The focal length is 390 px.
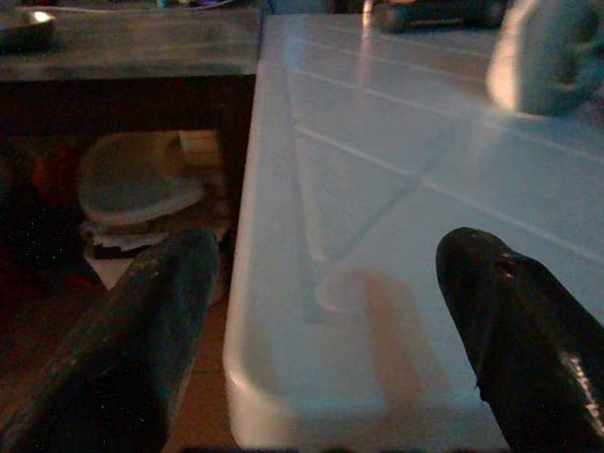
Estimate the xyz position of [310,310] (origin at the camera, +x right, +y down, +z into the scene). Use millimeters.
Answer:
(1, 30, 136)

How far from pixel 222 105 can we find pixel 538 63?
0.336 metres

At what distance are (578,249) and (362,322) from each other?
0.104 metres

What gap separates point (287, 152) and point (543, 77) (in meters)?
0.186

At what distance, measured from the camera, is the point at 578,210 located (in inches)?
7.35

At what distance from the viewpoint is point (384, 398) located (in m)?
0.109

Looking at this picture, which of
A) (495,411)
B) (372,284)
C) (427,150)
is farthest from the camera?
(427,150)

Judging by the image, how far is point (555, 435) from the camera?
0.061 meters

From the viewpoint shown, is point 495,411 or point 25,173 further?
point 25,173

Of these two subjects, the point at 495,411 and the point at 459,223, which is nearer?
the point at 495,411

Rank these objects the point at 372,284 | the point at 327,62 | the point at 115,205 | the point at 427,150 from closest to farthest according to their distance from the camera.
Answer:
the point at 372,284 → the point at 427,150 → the point at 327,62 → the point at 115,205

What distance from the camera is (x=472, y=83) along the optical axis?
34.2 centimetres

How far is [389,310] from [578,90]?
23.7cm

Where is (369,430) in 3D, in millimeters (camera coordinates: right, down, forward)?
(18, 59, 111)

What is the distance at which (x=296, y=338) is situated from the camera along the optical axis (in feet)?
0.415

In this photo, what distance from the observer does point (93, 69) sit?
42.1 centimetres

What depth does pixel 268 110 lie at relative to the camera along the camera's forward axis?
28.3cm

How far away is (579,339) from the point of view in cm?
6.1

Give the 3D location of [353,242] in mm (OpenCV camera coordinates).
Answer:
(20, 7, 166)

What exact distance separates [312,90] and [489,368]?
0.283 metres

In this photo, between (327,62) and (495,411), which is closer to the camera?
(495,411)

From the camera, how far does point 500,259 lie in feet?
0.262

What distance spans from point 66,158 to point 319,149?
0.888 metres
